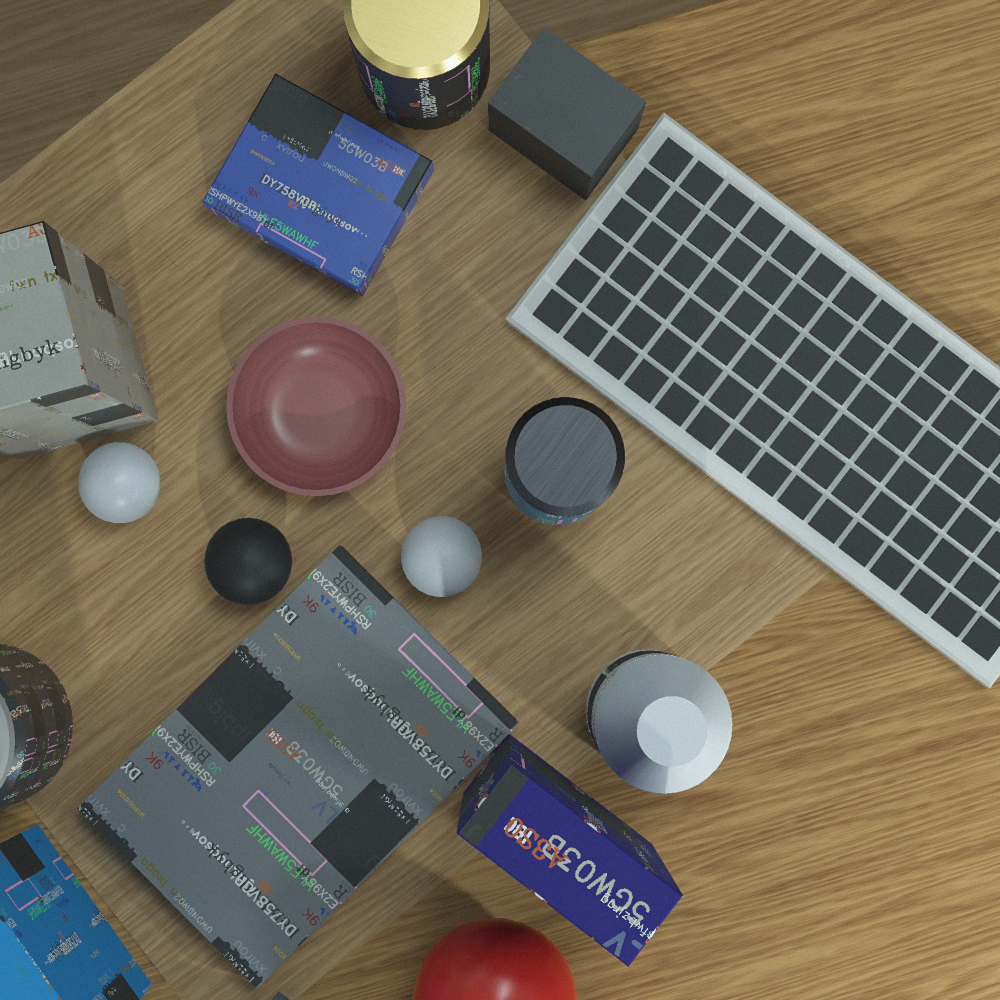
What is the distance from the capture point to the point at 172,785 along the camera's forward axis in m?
1.097

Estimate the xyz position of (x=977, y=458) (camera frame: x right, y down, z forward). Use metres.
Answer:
(0.235, -0.020, 1.105)

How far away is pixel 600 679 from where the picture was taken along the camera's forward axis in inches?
42.27

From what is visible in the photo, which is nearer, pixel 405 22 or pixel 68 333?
pixel 68 333

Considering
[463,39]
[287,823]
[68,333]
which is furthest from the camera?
[287,823]

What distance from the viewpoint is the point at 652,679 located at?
0.991 m

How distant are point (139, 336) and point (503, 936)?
0.347 meters

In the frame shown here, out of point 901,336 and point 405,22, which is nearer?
point 405,22

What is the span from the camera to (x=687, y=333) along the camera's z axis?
1107 mm

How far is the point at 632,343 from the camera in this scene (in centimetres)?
111.0

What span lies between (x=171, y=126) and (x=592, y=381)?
0.815ft

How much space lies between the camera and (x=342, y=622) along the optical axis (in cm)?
110.0

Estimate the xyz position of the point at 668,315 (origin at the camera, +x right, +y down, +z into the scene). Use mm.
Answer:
(83, -91, 1107)

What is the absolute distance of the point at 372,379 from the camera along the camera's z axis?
1.115 m

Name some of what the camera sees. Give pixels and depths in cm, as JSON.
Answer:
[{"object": "box", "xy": [567, 849], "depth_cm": 92.6}, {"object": "bottle", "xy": [658, 720], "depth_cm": 95.7}]

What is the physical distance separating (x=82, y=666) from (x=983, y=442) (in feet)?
1.511

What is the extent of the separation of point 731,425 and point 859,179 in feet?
0.468

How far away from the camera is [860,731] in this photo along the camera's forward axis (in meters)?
1.117
